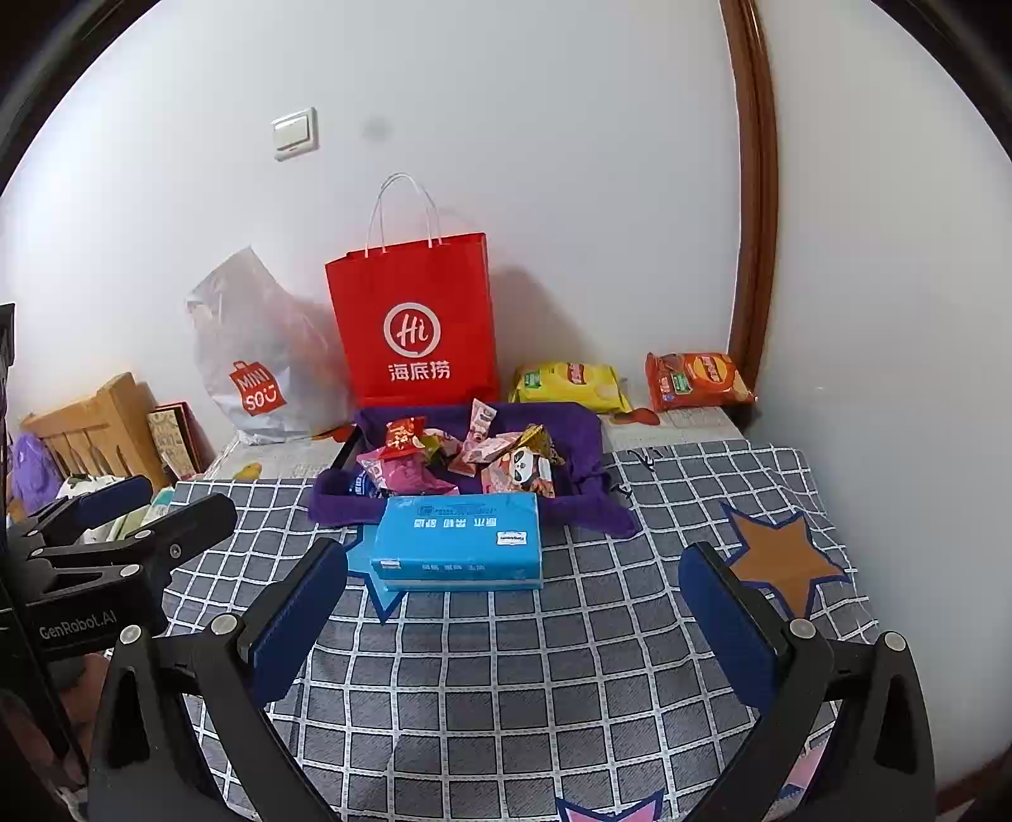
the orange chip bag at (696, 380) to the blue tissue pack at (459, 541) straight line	49 cm
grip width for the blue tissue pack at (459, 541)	9 cm
